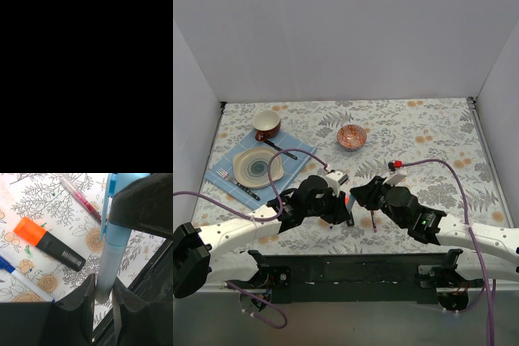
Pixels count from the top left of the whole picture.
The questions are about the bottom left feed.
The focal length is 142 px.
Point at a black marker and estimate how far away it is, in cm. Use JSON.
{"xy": [61, 252], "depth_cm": 20.4}
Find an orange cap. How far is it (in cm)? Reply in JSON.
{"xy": [29, 231], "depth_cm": 18.4}
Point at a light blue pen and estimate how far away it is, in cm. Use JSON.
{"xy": [109, 263], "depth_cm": 9.3}
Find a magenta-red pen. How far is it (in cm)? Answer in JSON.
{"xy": [80, 198], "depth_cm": 22.1}
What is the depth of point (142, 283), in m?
0.295
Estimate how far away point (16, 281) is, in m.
0.193
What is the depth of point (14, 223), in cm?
19.0
